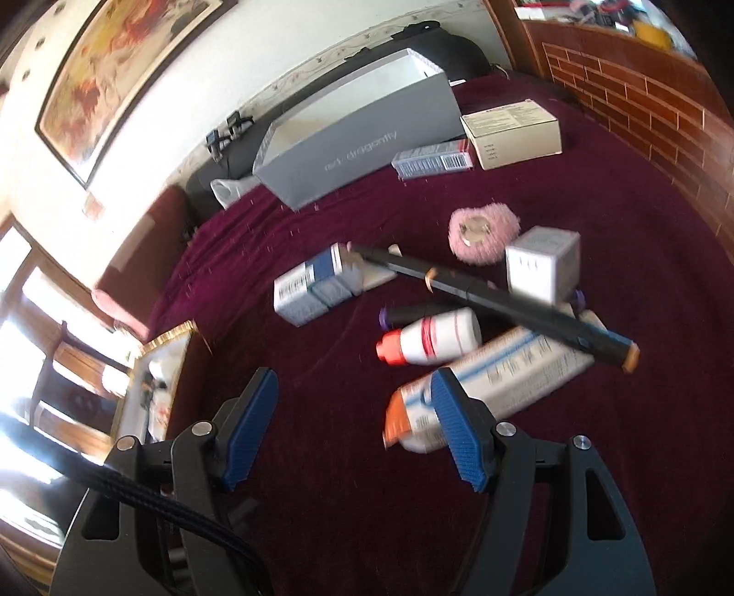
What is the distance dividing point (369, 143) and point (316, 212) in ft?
0.402

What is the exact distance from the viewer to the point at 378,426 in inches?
6.90

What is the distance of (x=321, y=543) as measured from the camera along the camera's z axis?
0.140 meters

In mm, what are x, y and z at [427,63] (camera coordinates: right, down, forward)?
(102, -325, 273)

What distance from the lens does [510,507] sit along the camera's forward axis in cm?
4.3

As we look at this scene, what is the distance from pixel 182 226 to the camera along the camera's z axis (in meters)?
1.514

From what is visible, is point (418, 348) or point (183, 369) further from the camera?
point (183, 369)

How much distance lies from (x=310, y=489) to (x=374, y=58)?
5.024ft

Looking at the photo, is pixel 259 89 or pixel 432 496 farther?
pixel 259 89

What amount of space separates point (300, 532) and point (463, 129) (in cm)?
45.4

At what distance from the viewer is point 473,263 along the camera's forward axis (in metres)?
0.204

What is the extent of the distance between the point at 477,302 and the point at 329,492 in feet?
0.524

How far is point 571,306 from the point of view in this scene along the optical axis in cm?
13.6

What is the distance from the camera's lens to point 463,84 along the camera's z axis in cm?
40.9

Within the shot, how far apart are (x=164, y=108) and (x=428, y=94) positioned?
1.815 metres

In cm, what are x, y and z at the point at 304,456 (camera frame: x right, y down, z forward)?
(-3.6, 11.5, 18.8)

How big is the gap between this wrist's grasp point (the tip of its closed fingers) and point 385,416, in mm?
65

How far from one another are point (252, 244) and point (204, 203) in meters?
1.332

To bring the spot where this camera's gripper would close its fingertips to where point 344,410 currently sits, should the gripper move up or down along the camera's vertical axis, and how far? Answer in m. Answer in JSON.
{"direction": "down", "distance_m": 0.042}

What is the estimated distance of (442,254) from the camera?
228 millimetres

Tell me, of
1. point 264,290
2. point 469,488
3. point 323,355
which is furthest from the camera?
point 264,290

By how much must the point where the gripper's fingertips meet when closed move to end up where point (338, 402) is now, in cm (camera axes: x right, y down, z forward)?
(-1.2, 3.8, 7.3)

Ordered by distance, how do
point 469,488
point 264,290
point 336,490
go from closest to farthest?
point 469,488, point 336,490, point 264,290

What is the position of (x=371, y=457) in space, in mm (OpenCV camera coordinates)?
(13, 101, 165)

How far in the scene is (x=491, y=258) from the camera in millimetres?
189

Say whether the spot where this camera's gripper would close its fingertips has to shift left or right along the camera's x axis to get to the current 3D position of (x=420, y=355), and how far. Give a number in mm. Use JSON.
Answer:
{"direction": "right", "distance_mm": 41}

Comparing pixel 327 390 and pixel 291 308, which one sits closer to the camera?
pixel 327 390
